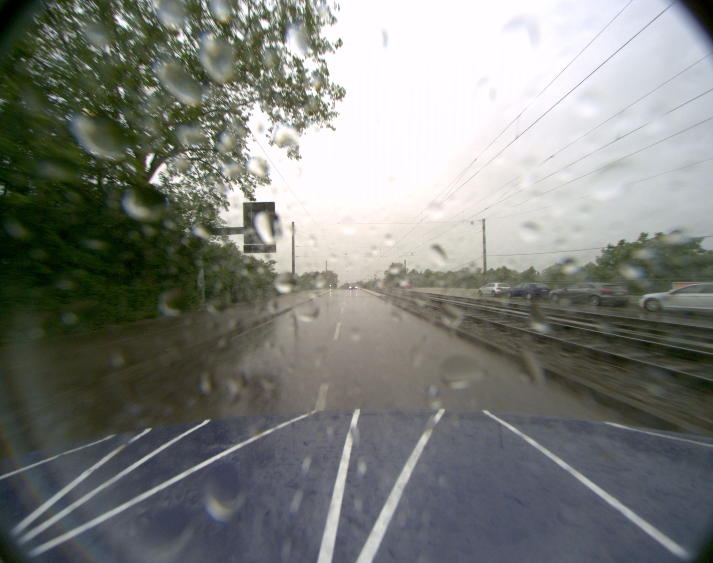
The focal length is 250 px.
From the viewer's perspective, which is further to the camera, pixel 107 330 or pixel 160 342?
pixel 107 330

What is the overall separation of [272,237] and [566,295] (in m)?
19.9

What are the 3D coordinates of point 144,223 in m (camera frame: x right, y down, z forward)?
(-8.55, -2.44, 10.05)

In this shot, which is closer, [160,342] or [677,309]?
[160,342]

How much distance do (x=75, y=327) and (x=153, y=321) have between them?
2.69 metres

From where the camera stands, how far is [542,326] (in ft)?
24.8

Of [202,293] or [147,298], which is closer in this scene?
[147,298]

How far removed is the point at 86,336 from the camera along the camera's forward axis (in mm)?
7578

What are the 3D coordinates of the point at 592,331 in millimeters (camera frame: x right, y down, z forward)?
(6240, 1252, 6660)

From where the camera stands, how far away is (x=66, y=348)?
6257 millimetres

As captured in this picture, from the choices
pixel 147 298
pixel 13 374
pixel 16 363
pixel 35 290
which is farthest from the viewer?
pixel 147 298

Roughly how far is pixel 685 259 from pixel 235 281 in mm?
36469

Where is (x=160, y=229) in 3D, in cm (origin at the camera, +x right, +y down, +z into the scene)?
(-899, -247, 1140)

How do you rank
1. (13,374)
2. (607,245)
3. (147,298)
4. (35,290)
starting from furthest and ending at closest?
(607,245) > (147,298) > (35,290) > (13,374)

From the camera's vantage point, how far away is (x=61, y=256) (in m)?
7.10

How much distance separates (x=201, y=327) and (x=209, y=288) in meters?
7.12

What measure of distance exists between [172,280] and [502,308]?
709 inches

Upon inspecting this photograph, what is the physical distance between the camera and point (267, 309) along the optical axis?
15409 millimetres

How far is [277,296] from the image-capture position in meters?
28.9

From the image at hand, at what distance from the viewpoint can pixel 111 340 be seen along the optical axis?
280 inches

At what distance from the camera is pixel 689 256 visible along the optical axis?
1985 cm

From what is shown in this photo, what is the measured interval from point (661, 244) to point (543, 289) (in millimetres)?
11177

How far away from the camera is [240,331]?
8.64m
